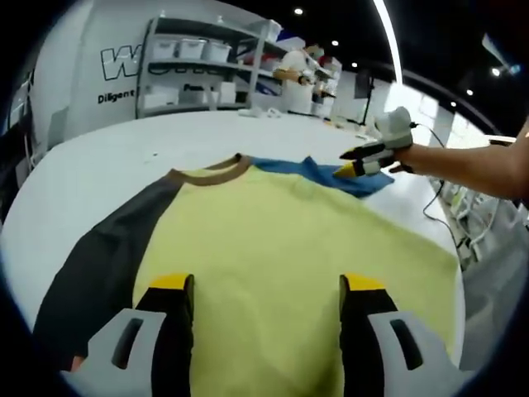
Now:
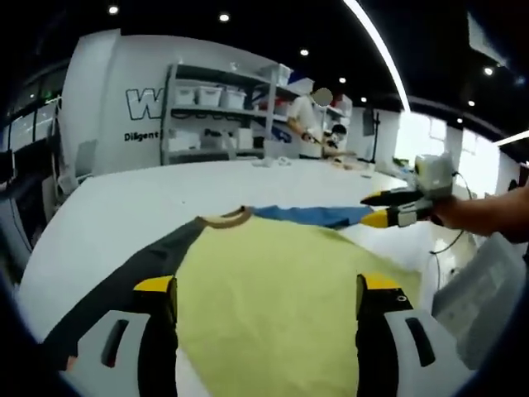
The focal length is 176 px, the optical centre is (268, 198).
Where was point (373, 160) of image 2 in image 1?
[363, 123]
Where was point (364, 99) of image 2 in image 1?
[354, 65]
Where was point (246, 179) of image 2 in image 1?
[233, 127]
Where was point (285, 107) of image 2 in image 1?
[272, 64]
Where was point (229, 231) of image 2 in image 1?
[220, 190]
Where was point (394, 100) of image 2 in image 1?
[387, 70]
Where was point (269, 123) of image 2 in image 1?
[253, 78]
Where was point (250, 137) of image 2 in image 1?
[232, 91]
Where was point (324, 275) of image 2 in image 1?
[369, 257]
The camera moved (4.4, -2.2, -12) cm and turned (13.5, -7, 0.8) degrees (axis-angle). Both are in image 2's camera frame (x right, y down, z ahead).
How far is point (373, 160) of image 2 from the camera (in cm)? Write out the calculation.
Match in image 1: (363, 123)
Lens distortion: too large to triangulate
Estimated depth ≈ 192.0 cm
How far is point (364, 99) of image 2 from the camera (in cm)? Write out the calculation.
Match in image 1: (354, 65)
Lens distortion: too large to triangulate
Estimated depth ≈ 449.0 cm
